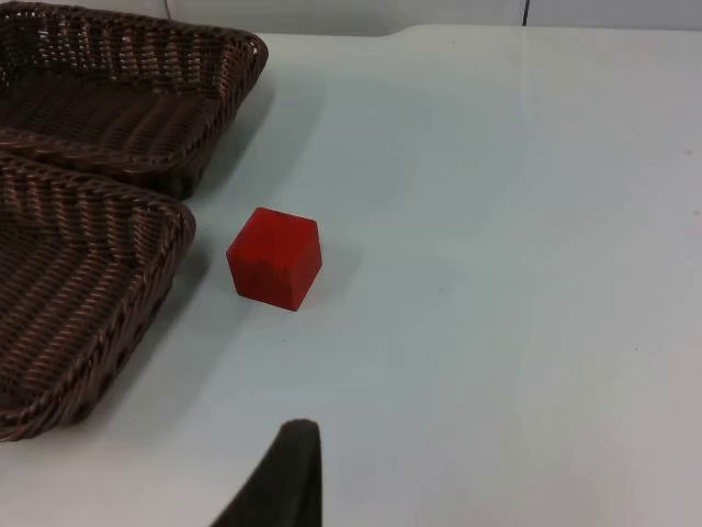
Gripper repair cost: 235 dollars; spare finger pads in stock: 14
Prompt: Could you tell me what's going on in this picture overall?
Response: A red cube sits on a smooth, pale surface, with two dark brown woven baskets to its left. The right side of the surface is mostly empty. A dark object, probably part of the gripper, pokes in at the bottom edge.

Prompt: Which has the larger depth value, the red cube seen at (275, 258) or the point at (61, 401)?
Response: The red cube seen at (275, 258).

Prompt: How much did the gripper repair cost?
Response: The gripper repair cost 235 dollars.

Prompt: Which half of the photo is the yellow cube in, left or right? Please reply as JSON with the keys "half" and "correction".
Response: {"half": "left", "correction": "The cube is red, not yellow."}

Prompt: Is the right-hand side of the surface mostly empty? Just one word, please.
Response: Yes

